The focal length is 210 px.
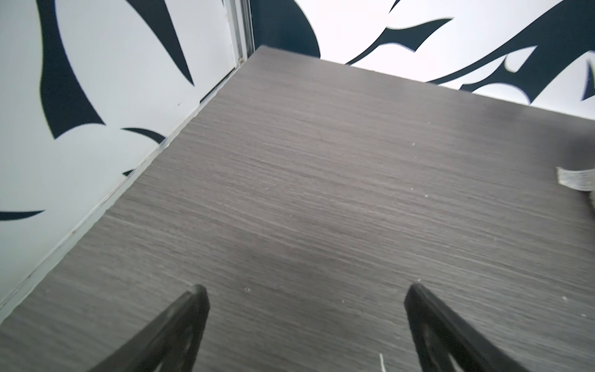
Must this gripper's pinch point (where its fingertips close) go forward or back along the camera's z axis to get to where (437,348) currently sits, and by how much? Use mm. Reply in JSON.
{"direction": "back", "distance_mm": 25}

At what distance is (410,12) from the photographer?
323mm

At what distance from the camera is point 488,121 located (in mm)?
309

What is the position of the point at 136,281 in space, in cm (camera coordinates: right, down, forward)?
(-12.0, 6.9, 14.9)

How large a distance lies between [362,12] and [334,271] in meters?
0.371

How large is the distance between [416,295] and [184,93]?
373 mm

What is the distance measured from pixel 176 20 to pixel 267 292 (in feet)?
1.162

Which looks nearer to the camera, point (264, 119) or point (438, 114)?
point (264, 119)

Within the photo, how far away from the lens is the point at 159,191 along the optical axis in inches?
7.74

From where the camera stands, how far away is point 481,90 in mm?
370

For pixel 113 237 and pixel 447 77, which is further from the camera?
pixel 447 77

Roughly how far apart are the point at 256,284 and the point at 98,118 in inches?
9.66

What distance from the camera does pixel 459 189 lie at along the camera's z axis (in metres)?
0.224

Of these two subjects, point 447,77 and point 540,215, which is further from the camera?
point 447,77

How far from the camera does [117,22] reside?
226 mm

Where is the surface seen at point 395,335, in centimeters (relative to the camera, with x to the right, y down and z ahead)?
(6.2, 9.9, 14.1)

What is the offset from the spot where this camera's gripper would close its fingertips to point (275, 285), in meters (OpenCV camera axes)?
(-0.020, 0.023, 0.058)

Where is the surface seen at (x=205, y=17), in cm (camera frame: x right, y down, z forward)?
(-15.9, -24.8, 33.9)

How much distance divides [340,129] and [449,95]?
220 millimetres

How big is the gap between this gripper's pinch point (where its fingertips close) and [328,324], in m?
0.064

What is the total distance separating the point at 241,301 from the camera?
0.476ft

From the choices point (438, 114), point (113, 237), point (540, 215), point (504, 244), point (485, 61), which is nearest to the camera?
point (113, 237)

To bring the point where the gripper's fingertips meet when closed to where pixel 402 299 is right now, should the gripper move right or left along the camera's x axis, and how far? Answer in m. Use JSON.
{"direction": "right", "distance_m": 0.073}

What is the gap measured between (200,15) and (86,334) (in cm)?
38.9

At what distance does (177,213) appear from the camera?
18.5 cm

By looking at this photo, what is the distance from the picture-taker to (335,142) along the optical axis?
256 millimetres

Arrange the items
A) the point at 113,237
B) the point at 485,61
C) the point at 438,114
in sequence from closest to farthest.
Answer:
the point at 113,237 → the point at 438,114 → the point at 485,61
